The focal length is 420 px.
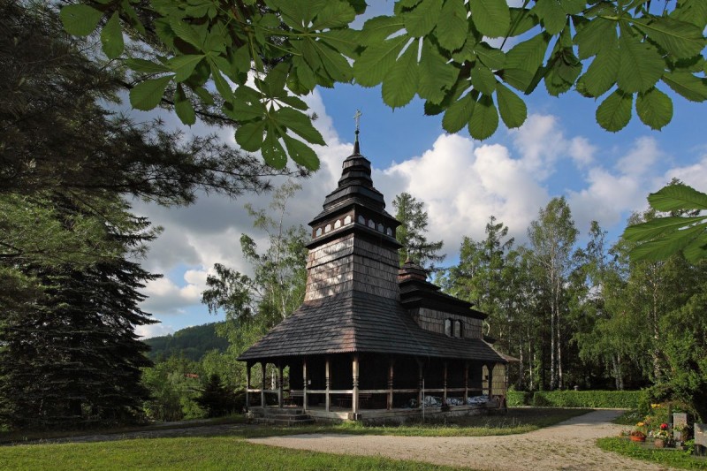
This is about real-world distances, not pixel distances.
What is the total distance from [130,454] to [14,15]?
786 cm

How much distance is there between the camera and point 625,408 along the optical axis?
27.8 m

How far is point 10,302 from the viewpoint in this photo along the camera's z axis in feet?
36.8

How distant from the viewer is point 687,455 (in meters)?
9.59

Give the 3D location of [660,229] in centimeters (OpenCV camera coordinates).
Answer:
(93, -2, 127)

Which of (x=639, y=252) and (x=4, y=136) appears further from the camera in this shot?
(x=4, y=136)

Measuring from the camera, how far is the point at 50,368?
17.9 m

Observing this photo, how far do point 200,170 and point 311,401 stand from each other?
15.8 metres

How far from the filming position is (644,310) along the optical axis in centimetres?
2489

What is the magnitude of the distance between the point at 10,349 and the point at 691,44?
2346 centimetres

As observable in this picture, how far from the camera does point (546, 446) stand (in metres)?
11.0

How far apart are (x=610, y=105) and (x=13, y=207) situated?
11.4 metres

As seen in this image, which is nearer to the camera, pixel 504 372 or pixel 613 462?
pixel 613 462

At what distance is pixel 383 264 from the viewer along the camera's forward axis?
20.5 meters

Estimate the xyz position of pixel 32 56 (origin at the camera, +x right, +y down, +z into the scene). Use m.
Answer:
(-3.50, -1.95, 4.56)

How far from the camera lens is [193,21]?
1651 mm

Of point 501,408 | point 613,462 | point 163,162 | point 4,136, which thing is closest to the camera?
point 4,136

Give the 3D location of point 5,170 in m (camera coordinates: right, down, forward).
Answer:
(-4.77, -0.89, 5.75)

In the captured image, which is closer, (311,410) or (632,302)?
(311,410)

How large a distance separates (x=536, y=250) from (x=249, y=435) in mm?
29716

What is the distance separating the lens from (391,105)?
1.23m

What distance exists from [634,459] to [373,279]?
1196 cm

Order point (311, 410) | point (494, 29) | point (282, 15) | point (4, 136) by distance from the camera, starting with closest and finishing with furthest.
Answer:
point (494, 29) → point (282, 15) → point (4, 136) → point (311, 410)
